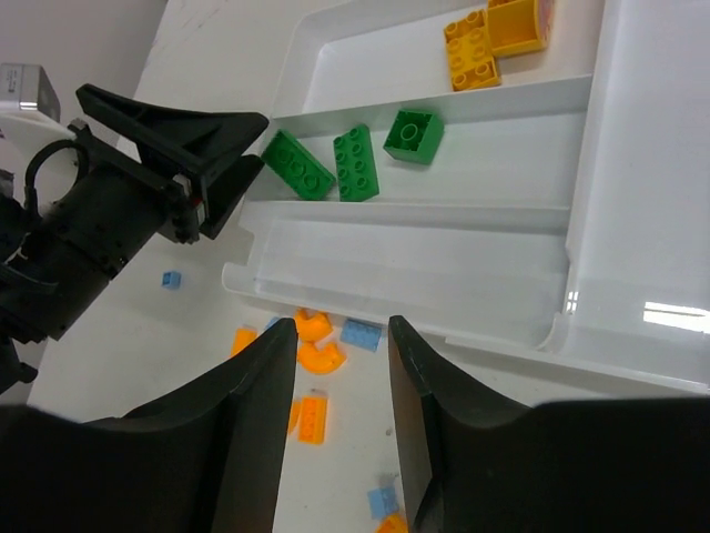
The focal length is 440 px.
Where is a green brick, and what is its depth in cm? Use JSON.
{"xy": [358, 185], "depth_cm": 33.8}
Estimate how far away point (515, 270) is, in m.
0.27
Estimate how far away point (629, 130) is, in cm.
25.4
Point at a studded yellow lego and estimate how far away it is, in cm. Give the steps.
Position in the image: (472, 61)
Edge pixels: (449, 56), (489, 47)
Span in pixels = √((489 − 449)² + (56 − 47)²) = 41 px
Actual span ≈ 2.9 cm
Depth = focal length × actual span ÷ span in pixels = 440 × 2.9 ÷ 41 = 31.1 cm
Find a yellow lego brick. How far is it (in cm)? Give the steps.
Position in the image: (518, 27)
Edge pixels: (487, 28), (550, 28)
Span in pixels = 550 − 487 = 63 px
Actual span ≈ 4.2 cm
Depth = focal length × actual span ÷ span in pixels = 440 × 4.2 ÷ 63 = 29.3 cm
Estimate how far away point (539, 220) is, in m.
0.25
